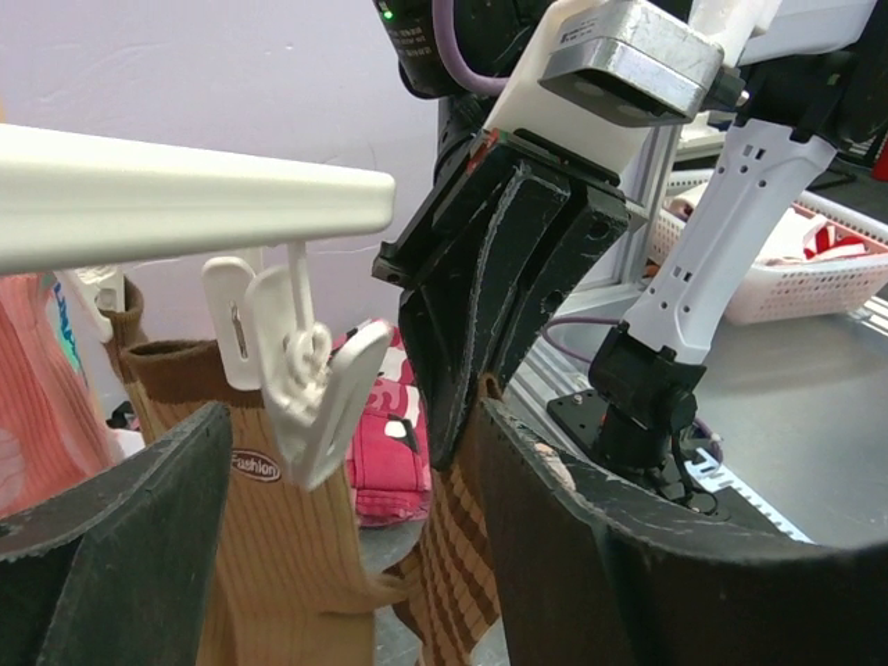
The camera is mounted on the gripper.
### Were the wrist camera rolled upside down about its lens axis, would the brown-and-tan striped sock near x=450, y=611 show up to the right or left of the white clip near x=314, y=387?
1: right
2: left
2

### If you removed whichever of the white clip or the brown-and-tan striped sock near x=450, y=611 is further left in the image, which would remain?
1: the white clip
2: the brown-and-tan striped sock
2

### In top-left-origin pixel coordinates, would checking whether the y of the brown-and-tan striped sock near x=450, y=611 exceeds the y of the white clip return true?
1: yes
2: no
1

